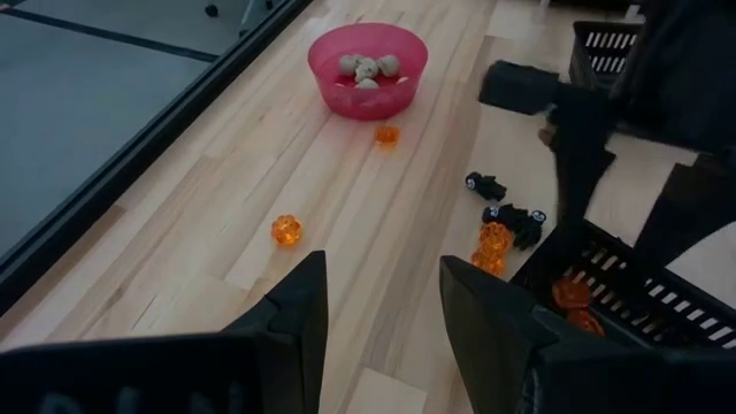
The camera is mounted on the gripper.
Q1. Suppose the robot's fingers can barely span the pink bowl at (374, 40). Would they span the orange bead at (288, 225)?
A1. Yes

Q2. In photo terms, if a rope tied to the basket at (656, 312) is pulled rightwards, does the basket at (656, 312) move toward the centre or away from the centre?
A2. Away from the centre

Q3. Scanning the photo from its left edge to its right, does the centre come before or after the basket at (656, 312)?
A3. Before

